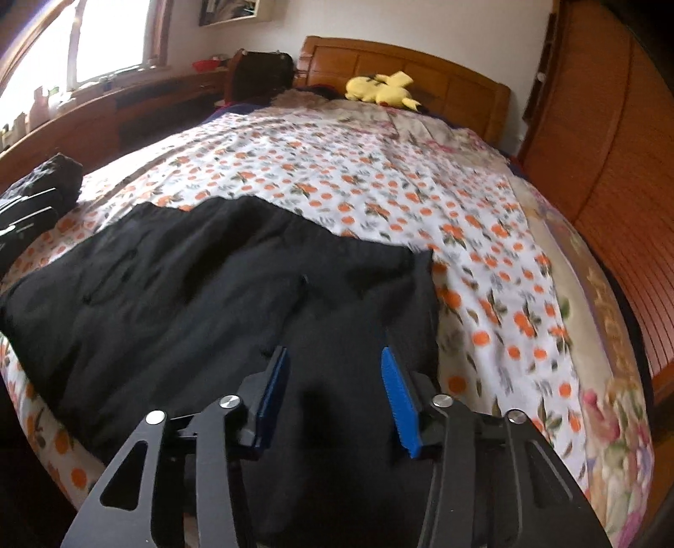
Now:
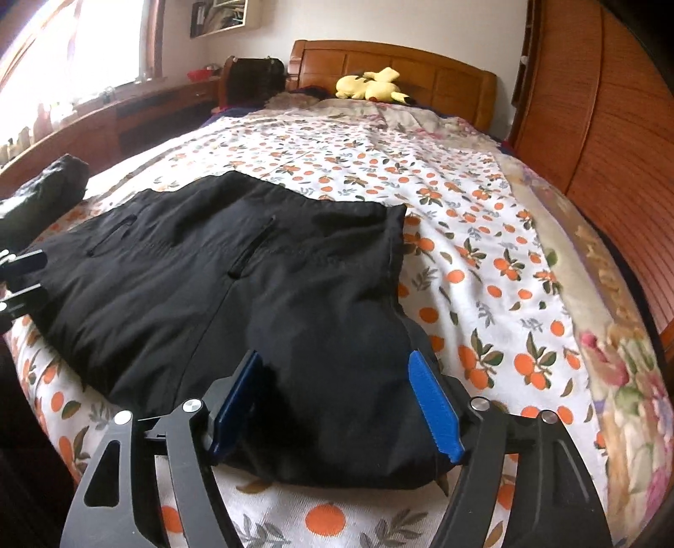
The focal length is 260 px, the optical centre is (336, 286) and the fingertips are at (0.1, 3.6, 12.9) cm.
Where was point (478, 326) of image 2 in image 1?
[498, 394]
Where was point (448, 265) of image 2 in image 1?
[474, 325]
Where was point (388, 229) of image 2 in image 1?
[419, 283]
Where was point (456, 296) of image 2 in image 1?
[481, 361]
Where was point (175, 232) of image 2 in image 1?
[185, 284]
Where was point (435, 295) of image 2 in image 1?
[463, 362]
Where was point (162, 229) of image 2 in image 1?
[170, 277]
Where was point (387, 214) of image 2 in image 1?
[416, 262]
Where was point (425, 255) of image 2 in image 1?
[453, 314]
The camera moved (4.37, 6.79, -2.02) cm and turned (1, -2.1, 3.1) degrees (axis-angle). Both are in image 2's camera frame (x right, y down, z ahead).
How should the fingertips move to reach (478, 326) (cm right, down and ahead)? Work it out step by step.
In image 1: (498, 394)
Lens distortion: too large to triangulate
Estimated depth ~ 22.9 cm
Right of the camera ~ 14.1 cm
Down from the camera ~ 3.9 cm
Offset = (right, down, depth) - fingertips = (14.1, 3.9, 22.9) - (0.1, 3.6, 12.9) = (14.0, 0.3, 10.0) cm
Between the fingers? no
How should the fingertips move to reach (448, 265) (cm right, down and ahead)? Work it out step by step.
In image 1: (474, 325)
Lens distortion: too large to triangulate
Estimated depth ~ 29.3 cm
Right of the camera ~ 13.5 cm
Down from the camera ~ -2.5 cm
Offset = (right, down, depth) - fingertips = (13.5, -2.5, 29.3) - (0.1, 3.6, 12.9) = (13.4, -6.1, 16.4) cm
Between the fingers? no
